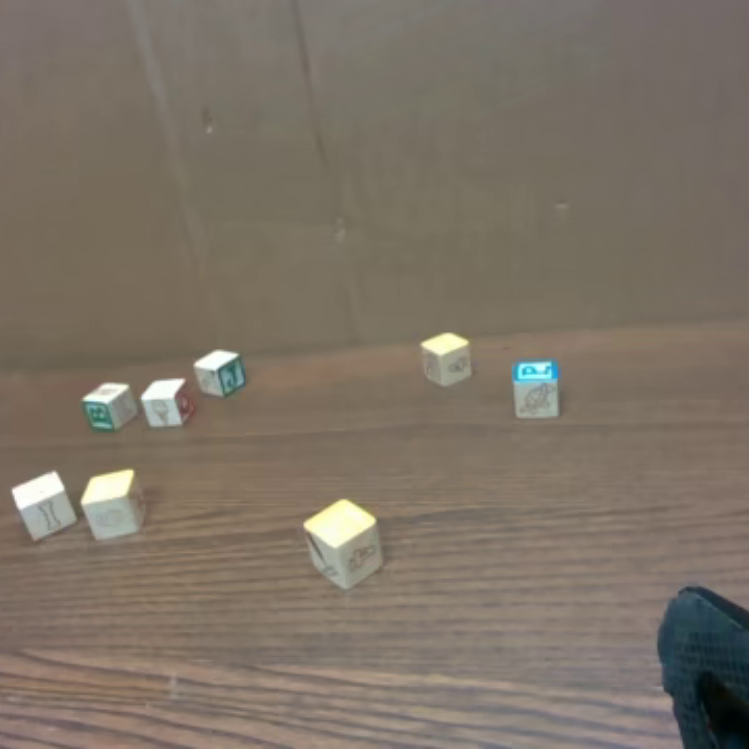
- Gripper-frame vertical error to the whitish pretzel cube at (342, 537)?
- down 0.153 m
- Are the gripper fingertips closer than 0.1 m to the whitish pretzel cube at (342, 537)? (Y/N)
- N
